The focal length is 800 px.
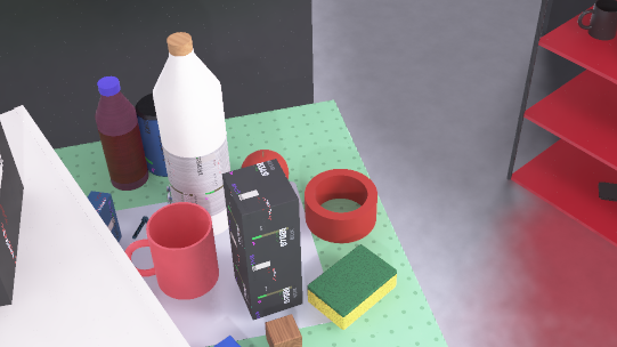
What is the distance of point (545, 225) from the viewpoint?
2.27 metres

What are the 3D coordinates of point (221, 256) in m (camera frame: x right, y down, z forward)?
(-0.122, 0.116, 1.126)

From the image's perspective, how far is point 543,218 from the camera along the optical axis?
229.1 cm

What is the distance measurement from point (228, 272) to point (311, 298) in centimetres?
13.0

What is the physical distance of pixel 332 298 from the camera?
1027 millimetres

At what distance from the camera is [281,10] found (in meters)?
1.46

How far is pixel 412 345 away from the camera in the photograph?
1014 millimetres

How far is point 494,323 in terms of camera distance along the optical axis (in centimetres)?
203.2

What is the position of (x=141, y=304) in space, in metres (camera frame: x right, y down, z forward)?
(-0.093, 0.073, 0.449)

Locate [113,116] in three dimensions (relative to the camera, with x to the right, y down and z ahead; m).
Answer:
(-0.279, -0.081, 1.134)

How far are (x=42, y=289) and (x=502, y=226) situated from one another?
1.95 metres

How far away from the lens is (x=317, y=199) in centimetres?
117.7

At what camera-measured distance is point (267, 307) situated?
3.405ft

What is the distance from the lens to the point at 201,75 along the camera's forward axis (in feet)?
3.26
